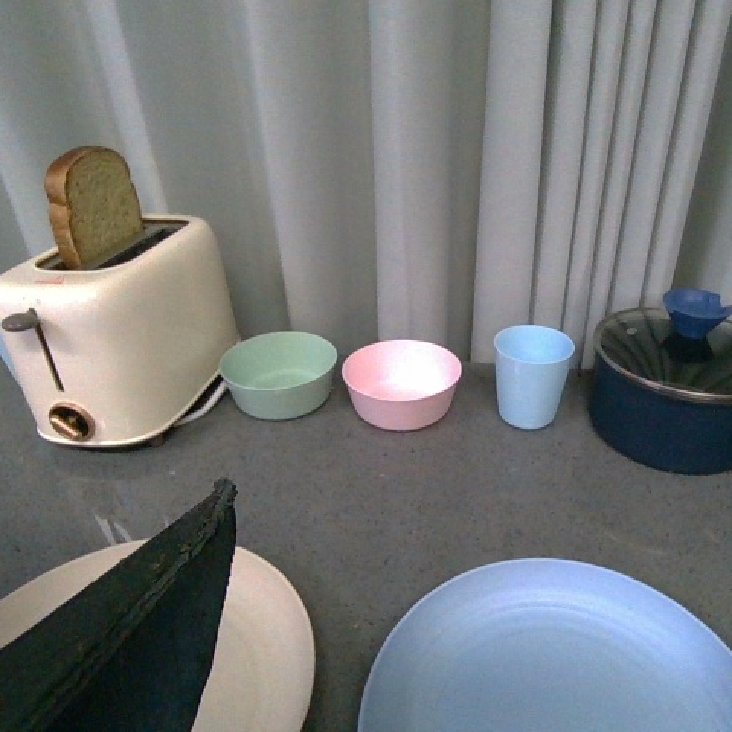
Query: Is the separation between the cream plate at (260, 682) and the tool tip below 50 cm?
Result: yep
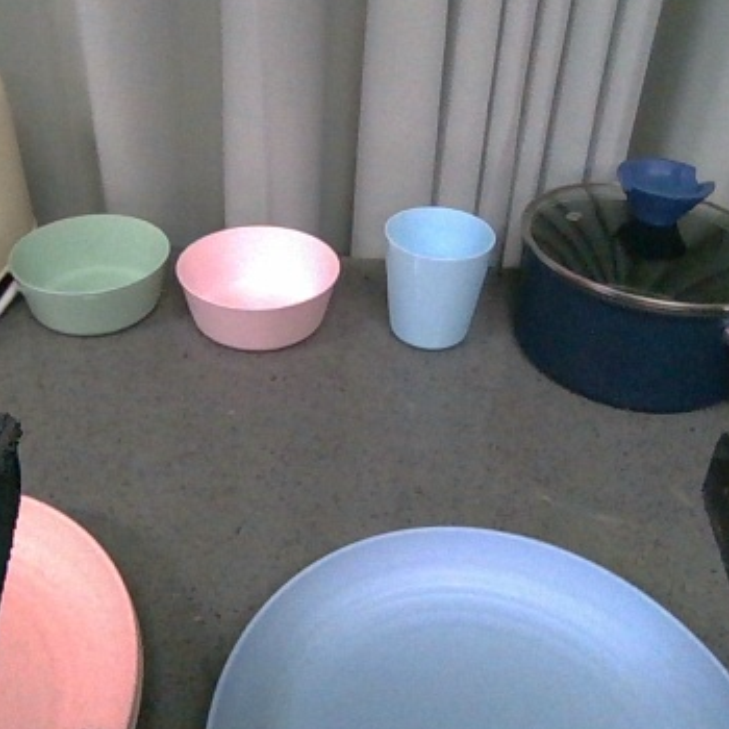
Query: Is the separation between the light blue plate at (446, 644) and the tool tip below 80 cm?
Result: yep
